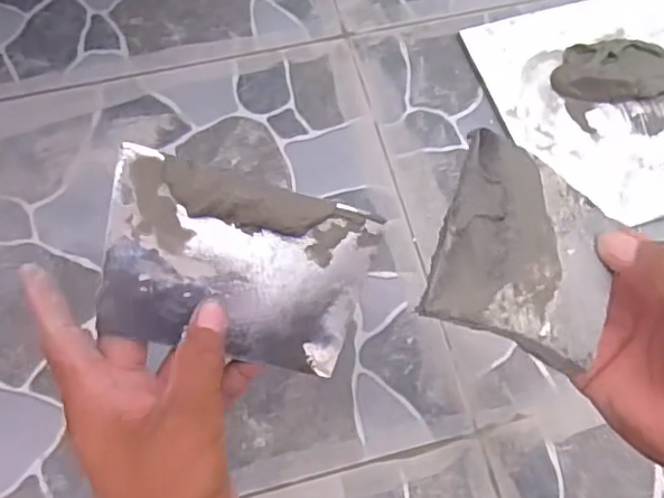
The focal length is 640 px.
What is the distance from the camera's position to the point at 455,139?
1.953 feet

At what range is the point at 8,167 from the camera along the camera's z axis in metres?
0.575

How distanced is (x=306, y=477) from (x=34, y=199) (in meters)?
0.333

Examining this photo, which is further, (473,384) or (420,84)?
(420,84)

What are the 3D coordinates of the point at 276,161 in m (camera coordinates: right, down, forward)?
(-0.051, -0.080, 0.583)

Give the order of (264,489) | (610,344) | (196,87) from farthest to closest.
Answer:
(196,87) → (264,489) → (610,344)

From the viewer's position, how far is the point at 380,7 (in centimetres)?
64.7

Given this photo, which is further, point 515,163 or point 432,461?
point 432,461

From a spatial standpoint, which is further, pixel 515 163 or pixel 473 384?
pixel 473 384

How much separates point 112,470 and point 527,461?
344mm

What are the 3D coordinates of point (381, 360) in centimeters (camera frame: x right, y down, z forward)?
(4.0, 9.1, 52.5)

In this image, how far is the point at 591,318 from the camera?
271mm

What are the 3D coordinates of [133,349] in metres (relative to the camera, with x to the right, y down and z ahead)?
(-0.096, 0.049, 0.313)

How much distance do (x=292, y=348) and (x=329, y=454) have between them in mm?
204

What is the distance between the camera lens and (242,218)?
12.53 inches

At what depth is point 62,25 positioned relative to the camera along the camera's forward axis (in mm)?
624

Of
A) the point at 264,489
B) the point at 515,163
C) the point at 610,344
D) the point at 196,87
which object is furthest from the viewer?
the point at 196,87

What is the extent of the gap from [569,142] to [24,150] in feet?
1.646

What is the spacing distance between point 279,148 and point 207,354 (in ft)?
1.061

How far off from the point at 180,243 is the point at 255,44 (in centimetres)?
36.7

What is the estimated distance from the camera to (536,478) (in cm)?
50.3

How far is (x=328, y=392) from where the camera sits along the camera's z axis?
51.8cm

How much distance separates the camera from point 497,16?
2.120ft
